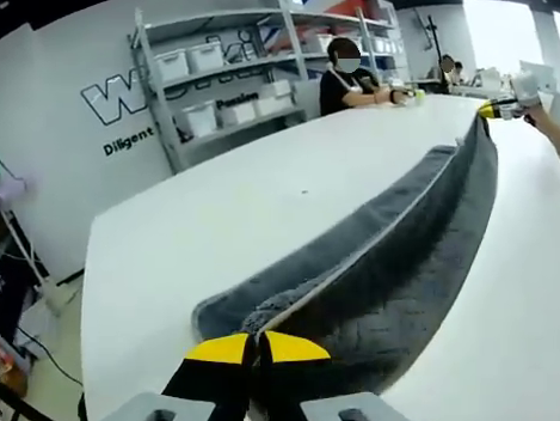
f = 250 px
- Can you tell me whether point (x=109, y=190) or point (x=61, y=159) is closer to the camera? Reply in plain English.
- I'd say point (x=61, y=159).
- How far from the camera would you say point (x=171, y=251) is? Measure in centimetres. Reply in plain English.
- Looks like 43 cm.
- From where this photo was taken, how far away is the white table near (x=226, y=205)? Measure in centimetres. Reply in plain English.
- Close to 56 cm.
